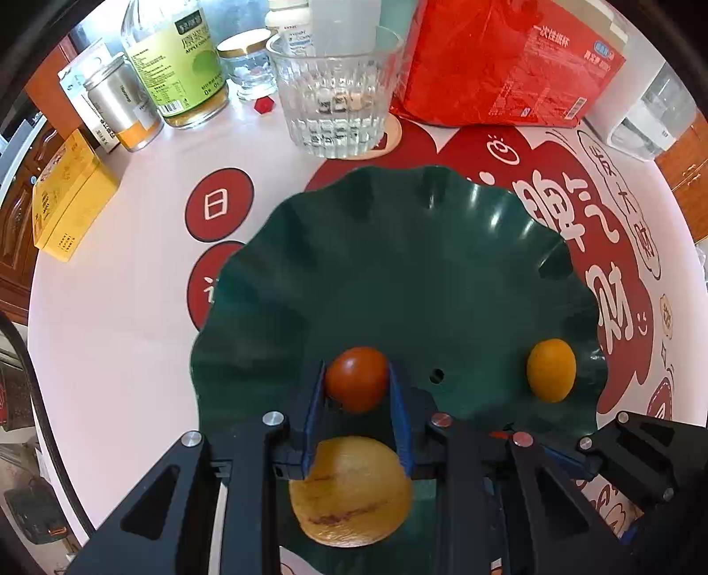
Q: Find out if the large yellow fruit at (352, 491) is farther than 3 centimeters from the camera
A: yes
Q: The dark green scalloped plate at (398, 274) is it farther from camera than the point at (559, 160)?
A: no
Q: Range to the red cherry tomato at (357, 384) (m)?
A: 0.104 meters
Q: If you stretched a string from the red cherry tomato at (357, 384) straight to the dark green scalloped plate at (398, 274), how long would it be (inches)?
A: 2.6 inches
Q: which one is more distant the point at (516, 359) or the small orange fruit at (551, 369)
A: the point at (516, 359)
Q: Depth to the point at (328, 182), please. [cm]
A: 17.0 centimeters
